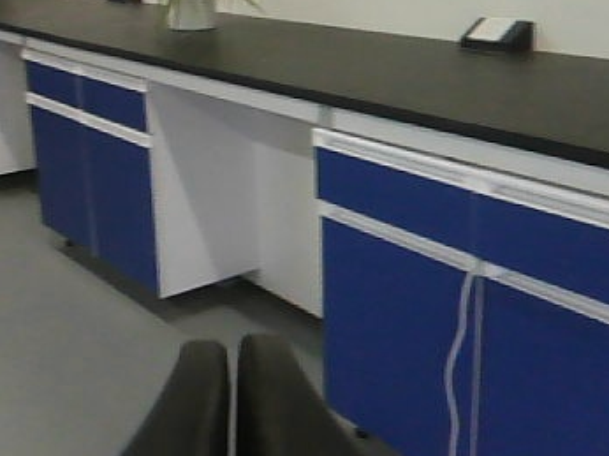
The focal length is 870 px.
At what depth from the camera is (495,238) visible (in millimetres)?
1280

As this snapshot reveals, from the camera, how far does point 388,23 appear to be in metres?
2.358

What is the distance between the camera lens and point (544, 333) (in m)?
1.263

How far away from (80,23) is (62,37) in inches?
11.70

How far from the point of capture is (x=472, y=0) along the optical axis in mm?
2128

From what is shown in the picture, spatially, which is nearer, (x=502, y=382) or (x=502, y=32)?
(x=502, y=382)

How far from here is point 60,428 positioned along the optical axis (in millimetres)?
1802

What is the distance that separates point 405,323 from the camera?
1519 millimetres

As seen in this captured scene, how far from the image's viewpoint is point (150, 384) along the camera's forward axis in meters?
1.991

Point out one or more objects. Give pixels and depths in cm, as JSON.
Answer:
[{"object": "black counter", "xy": [428, 76], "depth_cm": 173.0}]

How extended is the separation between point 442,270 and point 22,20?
204.5 cm

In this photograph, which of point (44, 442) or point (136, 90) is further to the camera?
point (136, 90)

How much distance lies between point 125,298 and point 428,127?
1.329 metres

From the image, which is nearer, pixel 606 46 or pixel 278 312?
pixel 606 46

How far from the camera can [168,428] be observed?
88 mm

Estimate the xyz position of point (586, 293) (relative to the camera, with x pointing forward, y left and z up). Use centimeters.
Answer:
(119.1, -36.9, -8.4)

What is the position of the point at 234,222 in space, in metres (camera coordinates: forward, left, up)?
(2.302, 0.184, 0.014)

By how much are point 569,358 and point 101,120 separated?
5.013 feet
